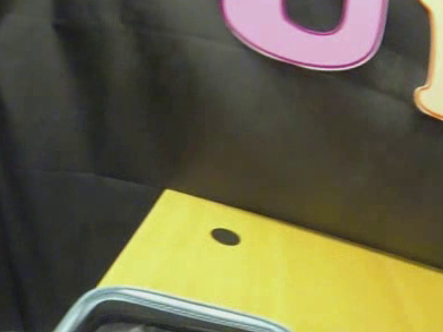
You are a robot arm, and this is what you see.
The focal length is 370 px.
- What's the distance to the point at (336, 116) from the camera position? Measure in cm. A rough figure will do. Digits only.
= 64
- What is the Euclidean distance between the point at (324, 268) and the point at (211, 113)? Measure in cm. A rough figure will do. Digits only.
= 36
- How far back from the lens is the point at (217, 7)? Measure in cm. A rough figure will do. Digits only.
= 58
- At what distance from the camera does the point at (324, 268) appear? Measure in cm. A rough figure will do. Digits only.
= 59
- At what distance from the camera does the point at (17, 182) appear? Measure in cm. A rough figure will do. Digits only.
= 65
